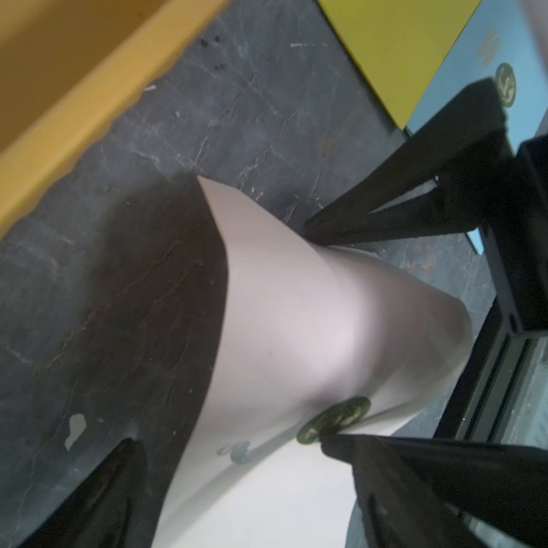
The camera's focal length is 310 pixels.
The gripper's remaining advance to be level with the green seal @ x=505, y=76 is 20.6 centimeters.
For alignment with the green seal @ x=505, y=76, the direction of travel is right.
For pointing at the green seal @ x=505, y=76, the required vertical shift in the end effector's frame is up.
